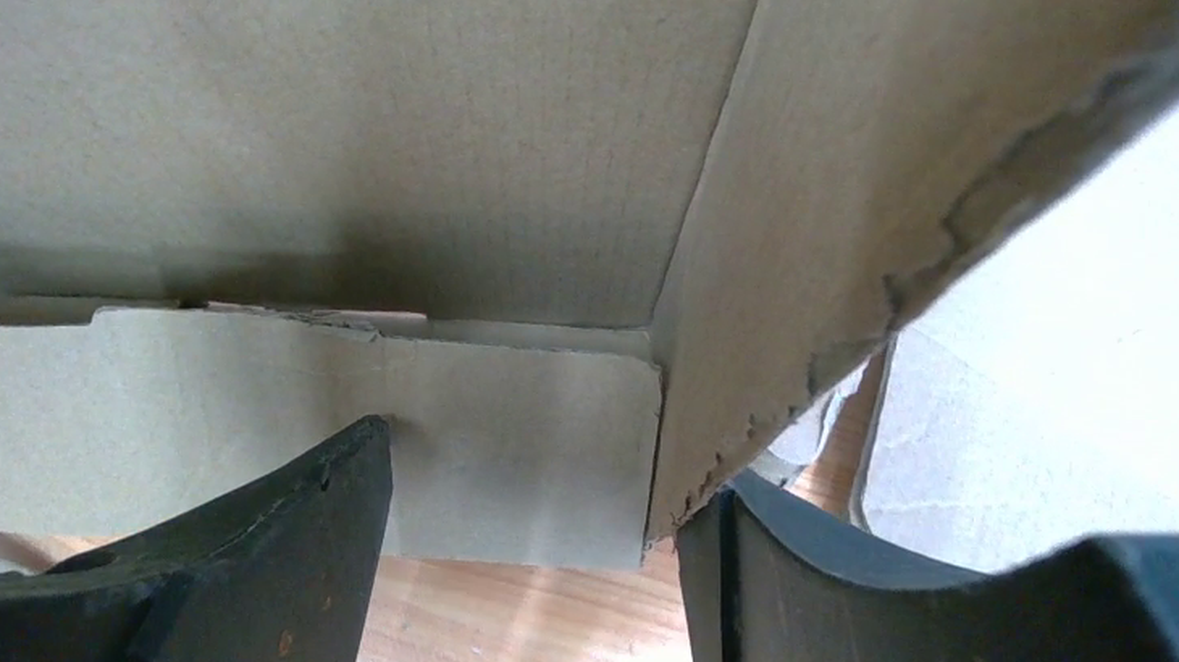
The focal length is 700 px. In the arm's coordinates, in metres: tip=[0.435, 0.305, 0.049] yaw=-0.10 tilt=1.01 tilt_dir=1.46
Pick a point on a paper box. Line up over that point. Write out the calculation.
Paper box: pixel (685, 152)
Where the gripper would land: (529, 421)
Offset right in the image ≈ 0.027 m
Offset up in the image ≈ 0.042 m
Image right, in the arm's axes = (cos(yaw), sin(yaw)) = (cos(-0.10), sin(-0.10)) = (0.995, -0.100)
Image up, in the arm's axes = (-sin(yaw), cos(yaw)) = (0.100, 0.995)
Move = offset right × image right + offset up × image up = 0.027 × (0.995, -0.100) + 0.042 × (0.100, 0.995) = (0.031, 0.039) m
New position = tip + move = (0.435, 0.305) + (0.031, 0.039) = (0.466, 0.344) m
Length of the move = √(0.031² + 0.039²) = 0.050 m
Lined up already (within 0.02 m)? 0.050 ≥ 0.02, so no
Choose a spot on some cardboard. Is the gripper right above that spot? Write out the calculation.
Cardboard: pixel (1060, 427)
Where the gripper would land: (529, 421)
Offset right in the image ≈ 0.134 m
Offset up in the image ≈ -0.002 m
Image right, in the arm's axes = (cos(yaw), sin(yaw)) = (cos(-0.10), sin(-0.10)) = (0.995, -0.100)
Image up, in the arm's axes = (-sin(yaw), cos(yaw)) = (0.100, 0.995)
Move = offset right × image right + offset up × image up = 0.134 × (0.995, -0.100) + (-0.002) × (0.100, 0.995) = (0.133, -0.015) m
New position = tip + move = (0.435, 0.305) + (0.133, -0.015) = (0.568, 0.290) m
Length of the move = √(0.133² + (-0.015)²) = 0.134 m
Lined up (within 0.02 m)? 0.134 ≥ 0.02, so no
